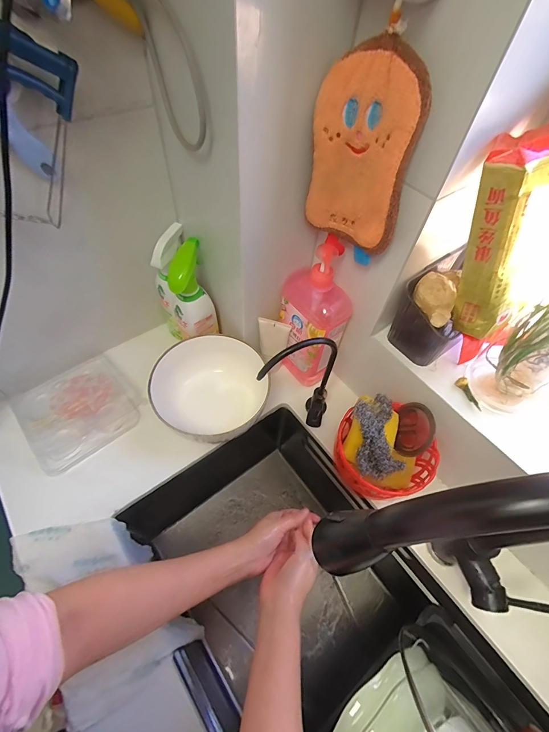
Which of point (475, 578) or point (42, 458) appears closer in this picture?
point (475, 578)

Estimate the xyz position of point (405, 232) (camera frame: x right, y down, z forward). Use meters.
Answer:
(0.160, -0.163, 0.406)

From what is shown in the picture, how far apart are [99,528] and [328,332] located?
18.21 inches

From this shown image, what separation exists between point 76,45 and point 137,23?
74 millimetres

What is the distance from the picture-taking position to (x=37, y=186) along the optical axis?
418mm

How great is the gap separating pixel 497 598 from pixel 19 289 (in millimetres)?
763

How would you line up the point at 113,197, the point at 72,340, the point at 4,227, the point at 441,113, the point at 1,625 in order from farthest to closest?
the point at 72,340, the point at 113,197, the point at 4,227, the point at 441,113, the point at 1,625

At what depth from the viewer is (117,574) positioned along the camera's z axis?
1.221 ft

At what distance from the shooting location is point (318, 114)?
364 mm

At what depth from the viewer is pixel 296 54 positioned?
318 millimetres

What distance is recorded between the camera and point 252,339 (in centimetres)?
60.6

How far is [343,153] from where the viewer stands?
376 mm

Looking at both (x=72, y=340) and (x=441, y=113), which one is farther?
(x=72, y=340)

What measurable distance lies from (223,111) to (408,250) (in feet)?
0.90

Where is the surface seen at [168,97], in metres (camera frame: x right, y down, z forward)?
(-0.130, -0.330, 0.408)

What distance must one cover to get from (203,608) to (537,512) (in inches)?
30.42

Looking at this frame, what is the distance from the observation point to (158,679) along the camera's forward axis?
416mm

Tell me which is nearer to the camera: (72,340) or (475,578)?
(475,578)

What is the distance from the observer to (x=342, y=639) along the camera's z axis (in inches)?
24.64

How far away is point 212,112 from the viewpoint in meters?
0.36

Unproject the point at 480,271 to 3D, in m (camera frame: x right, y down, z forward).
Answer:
(0.249, -0.115, 0.402)

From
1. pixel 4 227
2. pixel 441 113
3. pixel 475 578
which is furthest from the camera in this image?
pixel 475 578

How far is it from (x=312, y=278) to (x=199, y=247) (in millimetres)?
208
